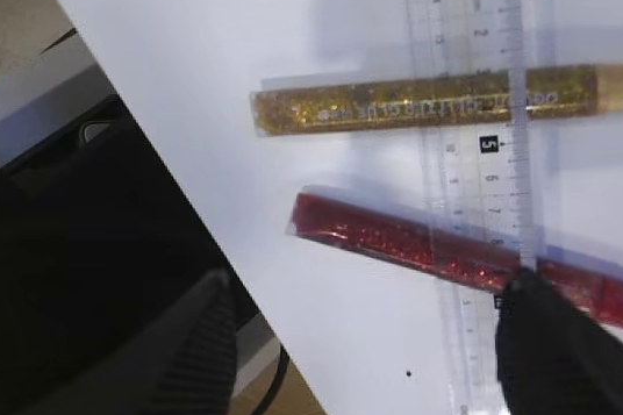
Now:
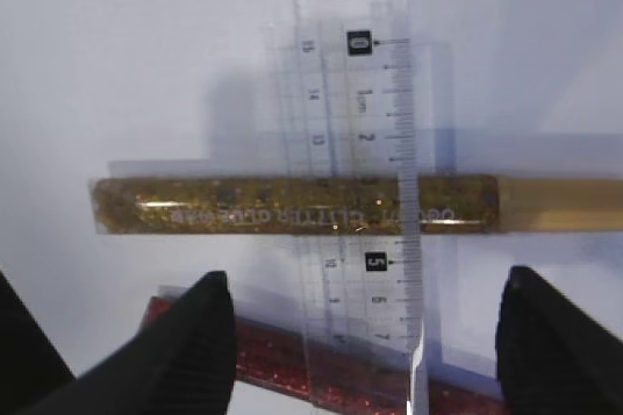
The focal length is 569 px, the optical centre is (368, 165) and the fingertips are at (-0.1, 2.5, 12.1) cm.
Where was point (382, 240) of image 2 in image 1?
[495, 124]
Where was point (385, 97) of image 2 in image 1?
out of view
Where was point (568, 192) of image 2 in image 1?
out of view
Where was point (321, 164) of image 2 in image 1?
[442, 61]
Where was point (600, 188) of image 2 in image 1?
out of view
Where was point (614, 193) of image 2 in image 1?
out of view
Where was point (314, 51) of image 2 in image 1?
out of view
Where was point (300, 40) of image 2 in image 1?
out of view
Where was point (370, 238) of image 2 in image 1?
[484, 124]
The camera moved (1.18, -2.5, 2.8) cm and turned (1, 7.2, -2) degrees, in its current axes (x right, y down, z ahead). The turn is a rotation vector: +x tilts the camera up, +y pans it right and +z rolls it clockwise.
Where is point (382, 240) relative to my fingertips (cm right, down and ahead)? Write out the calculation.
Match in image 1: (495, 124)
Lens distortion: small
With the camera's turn undone = (495, 124) rotated by (-1, -7.2, 2) degrees = (423, 138)
Disparity in y = 138 - 240 = -102 px
Pixels from centre = 138 - 165 = -27 px
Depth = (focal length * move down - pixels from centre * move ahead) / disparity = (569 * (-2.5) - (-27) * 2.8) / (-102) = (-1422.5 - (-75.6)) / (-102) = -1346.9 / (-102) = 13.2 cm
Right of the camera = (x - centre x) * depth / focal length = (382 - 368) * 13.2 / 569 = 0.3 cm
Down from the camera = (y - centre y) * depth / focal length = (240 - 165) * 13.2 / 569 = 1.7 cm
Offset = (right, down, depth) - fingertips = (0.3, 1.7, 13.2) - (-0.1, 2.5, 12.1) = (0.4, -0.8, 1.1) cm
Would closing now pinch that exact spot? maybe
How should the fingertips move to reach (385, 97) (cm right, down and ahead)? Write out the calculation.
Match in image 1: out of view, so can't triangulate
Estimated depth ~ 11.9 cm
Right of the camera = (x - centre x) * depth / focal length = (385 - 368) * 11.9 / 569 = 0.4 cm
Down from the camera = (y - centre y) * depth / focal length = (97 - 165) * 11.9 / 569 = -1.4 cm
Offset = (right, down, depth) - fingertips = (0.4, -1.4, 11.9) - (-0.1, 2.5, 12.1) = (0.5, -3.9, -0.2) cm
Would closing now pinch that exact spot? no
